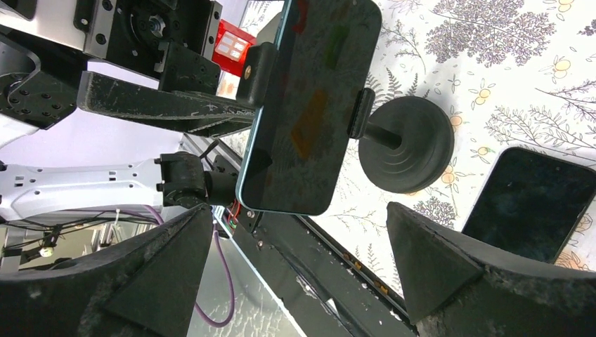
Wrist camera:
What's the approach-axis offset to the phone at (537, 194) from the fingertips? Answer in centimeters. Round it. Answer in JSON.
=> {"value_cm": 7}
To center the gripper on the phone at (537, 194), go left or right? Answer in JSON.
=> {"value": "right"}
